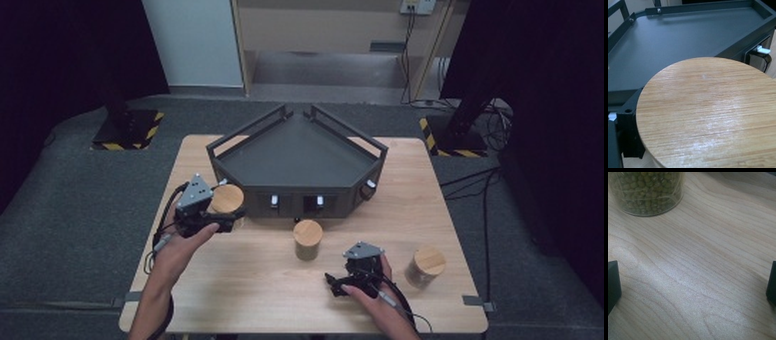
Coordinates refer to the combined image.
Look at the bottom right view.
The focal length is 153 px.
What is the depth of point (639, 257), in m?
0.114
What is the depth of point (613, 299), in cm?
7.7
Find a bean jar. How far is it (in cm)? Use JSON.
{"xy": [643, 191], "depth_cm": 11.1}
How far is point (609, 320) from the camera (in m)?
0.094
